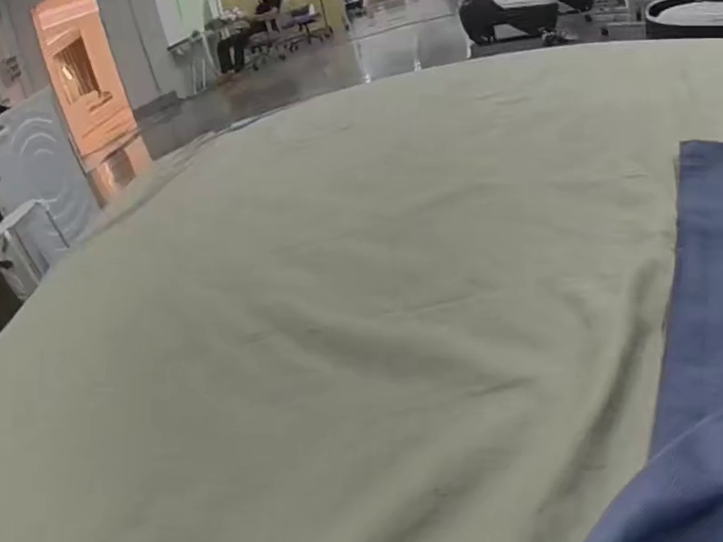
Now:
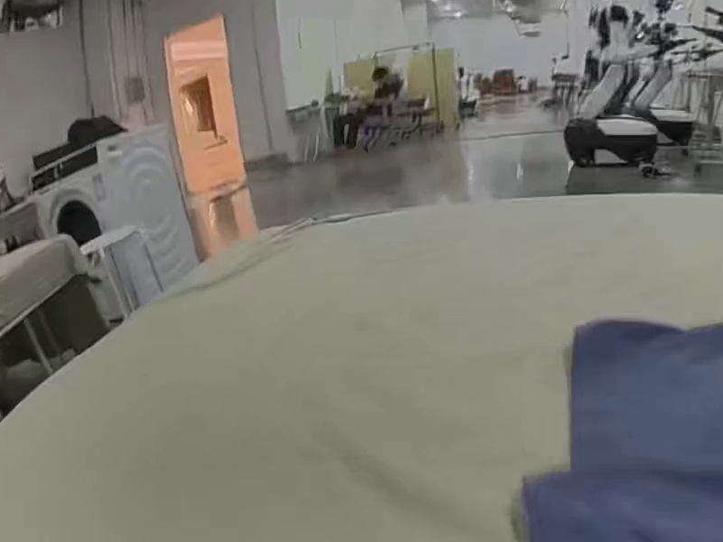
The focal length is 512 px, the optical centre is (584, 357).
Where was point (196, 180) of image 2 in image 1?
[87, 142]
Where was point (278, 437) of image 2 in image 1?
[214, 332]
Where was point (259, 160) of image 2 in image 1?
[148, 105]
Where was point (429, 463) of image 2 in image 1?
[379, 313]
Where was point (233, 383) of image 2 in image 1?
[158, 299]
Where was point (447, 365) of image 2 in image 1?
[379, 223]
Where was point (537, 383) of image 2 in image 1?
[478, 219]
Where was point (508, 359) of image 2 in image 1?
[443, 204]
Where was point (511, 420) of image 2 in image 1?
[458, 257]
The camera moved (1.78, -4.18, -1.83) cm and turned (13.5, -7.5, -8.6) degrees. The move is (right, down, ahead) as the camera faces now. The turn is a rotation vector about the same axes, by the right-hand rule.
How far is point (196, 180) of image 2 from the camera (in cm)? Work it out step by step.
Same point in image 1: (87, 142)
Lens distortion: too large to triangulate
Estimated depth ≈ 575.3 cm
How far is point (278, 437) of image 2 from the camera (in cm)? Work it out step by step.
Same point in image 1: (214, 332)
Lens distortion: too large to triangulate
Estimated depth ≈ 35.6 cm
